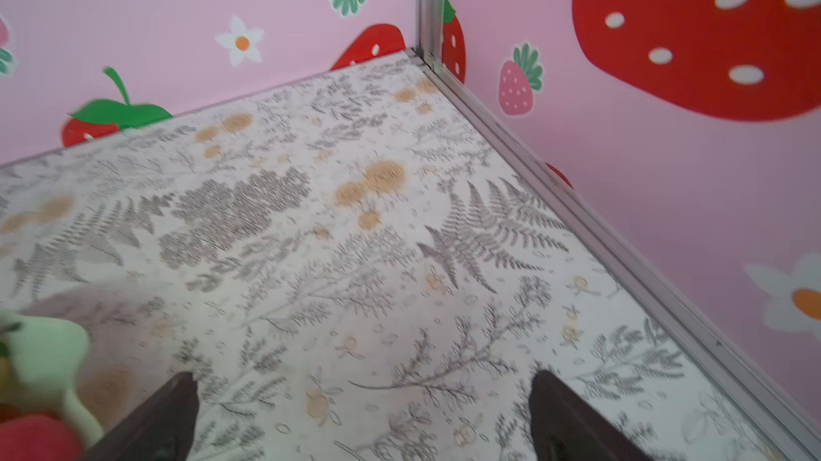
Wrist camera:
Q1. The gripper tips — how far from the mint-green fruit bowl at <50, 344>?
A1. approx. 230 millimeters

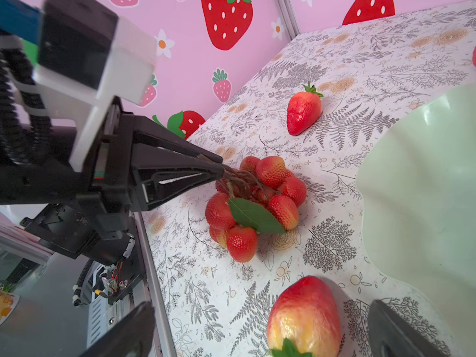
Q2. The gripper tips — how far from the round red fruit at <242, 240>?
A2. approx. 141 millimeters

